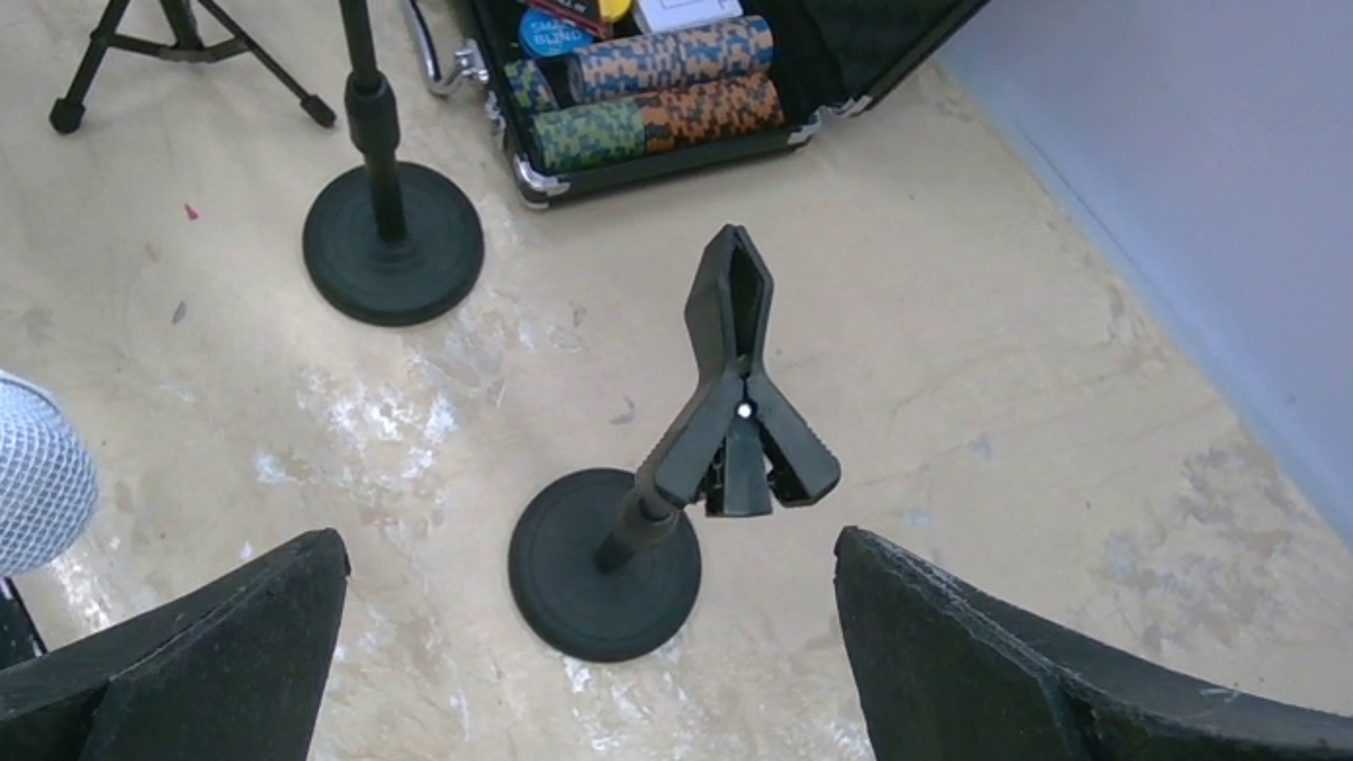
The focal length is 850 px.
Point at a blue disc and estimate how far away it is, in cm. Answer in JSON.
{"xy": [548, 36], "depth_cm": 56.7}
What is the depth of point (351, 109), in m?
0.39
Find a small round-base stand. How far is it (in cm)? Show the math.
Position in the image: (606, 604)
Endpoints: (528, 508), (678, 630)
Apparent span = √((678 - 528)² + (630 - 508)²) = 193 px
Actual span ≈ 10.7 cm
Distance = focal length × actual span / apparent span = 850 × 10.7 / 193 = 47.1 cm
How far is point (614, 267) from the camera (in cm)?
54.4
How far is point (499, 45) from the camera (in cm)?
54.4
